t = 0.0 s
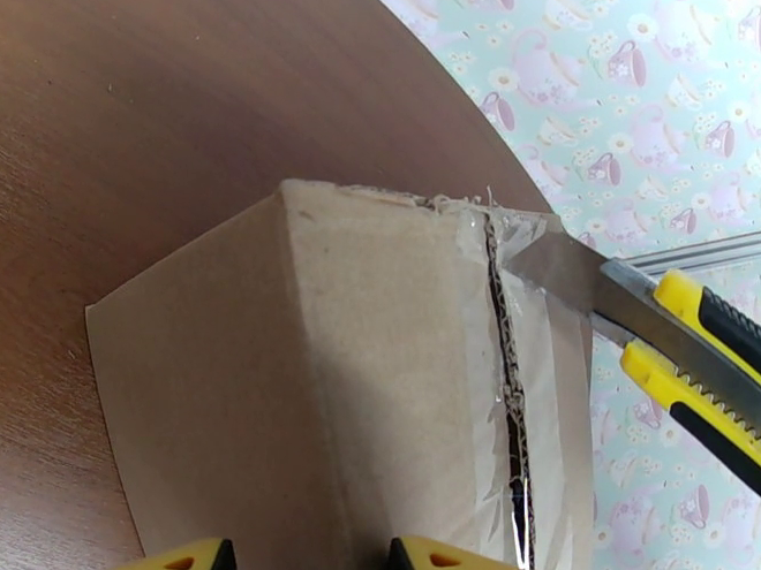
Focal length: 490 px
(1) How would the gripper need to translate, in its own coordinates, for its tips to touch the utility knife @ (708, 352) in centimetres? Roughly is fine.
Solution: right by 9, then up by 4, then forward by 1
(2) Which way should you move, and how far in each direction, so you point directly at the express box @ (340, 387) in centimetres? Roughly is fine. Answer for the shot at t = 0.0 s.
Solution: right by 0, then up by 3
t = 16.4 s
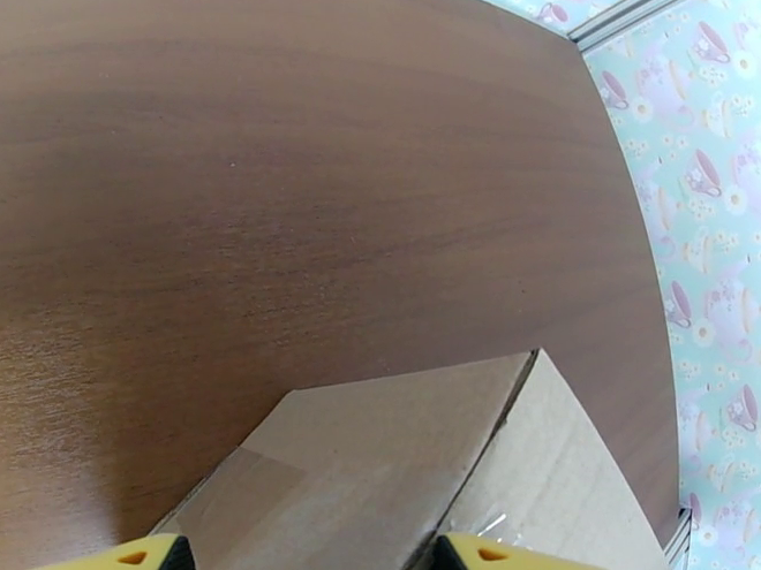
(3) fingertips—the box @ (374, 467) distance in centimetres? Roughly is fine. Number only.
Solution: 4
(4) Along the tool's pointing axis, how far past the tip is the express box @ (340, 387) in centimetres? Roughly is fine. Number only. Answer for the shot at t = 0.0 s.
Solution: 1
